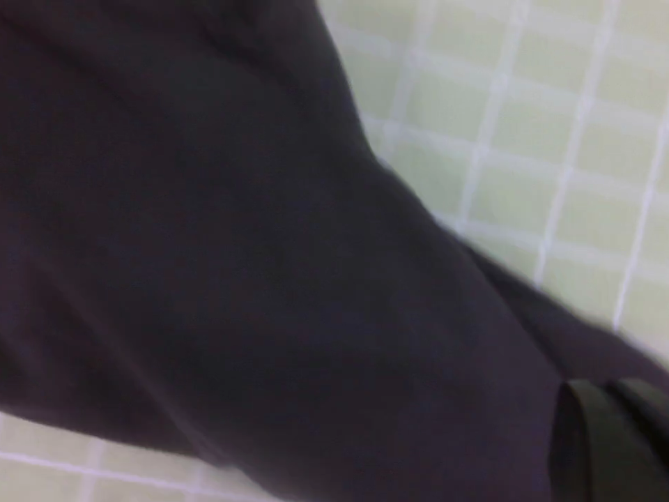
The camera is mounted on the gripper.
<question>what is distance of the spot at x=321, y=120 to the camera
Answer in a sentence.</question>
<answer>Measured from the camera, the spot at x=321, y=120 is 28.5 centimeters away.</answer>
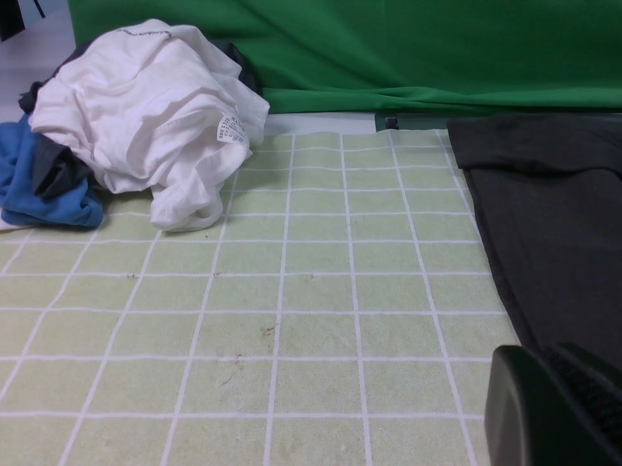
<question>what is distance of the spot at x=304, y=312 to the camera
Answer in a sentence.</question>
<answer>Measured from the camera, the spot at x=304, y=312 is 35.7 centimeters away.</answer>
